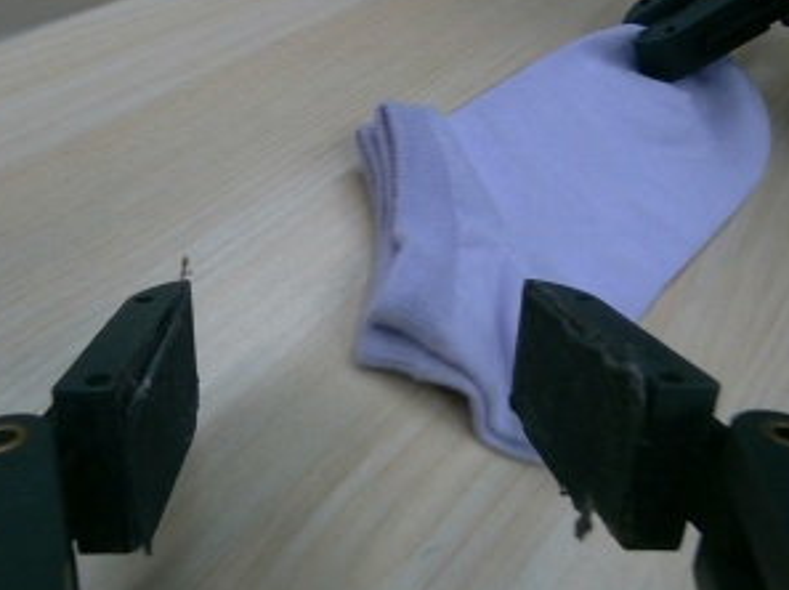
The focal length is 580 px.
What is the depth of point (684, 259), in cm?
18.1
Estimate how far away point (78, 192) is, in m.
0.143
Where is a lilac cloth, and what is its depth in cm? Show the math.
Location: (572, 184)
Edge pixels: (416, 107), (651, 298)
Size in pixels = sqrt((651 - 416)^2 + (298 - 107)^2) = 303 px
Physical size ≈ 8.9 cm
Distance = focal length * physical size / size in pixels = 580 * 8.9 / 303 = 17.0 cm
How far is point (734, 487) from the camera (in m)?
0.059
